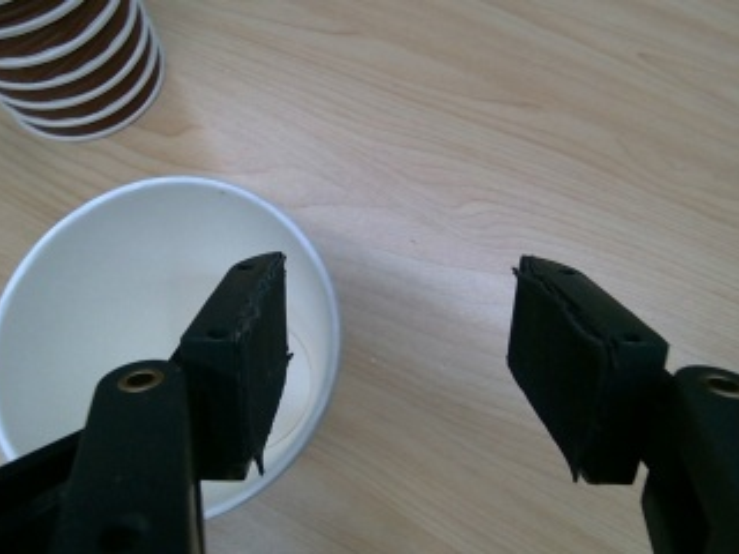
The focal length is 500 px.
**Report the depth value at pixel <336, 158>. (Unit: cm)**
26.5 cm.

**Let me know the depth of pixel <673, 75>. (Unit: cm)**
Its depth is about 29.0 cm.

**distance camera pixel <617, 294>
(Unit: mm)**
It's 247 mm away.

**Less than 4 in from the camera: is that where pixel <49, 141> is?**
No

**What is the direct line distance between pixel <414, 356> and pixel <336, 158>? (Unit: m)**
Roughly 0.111 m.

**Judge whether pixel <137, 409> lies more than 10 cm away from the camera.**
No

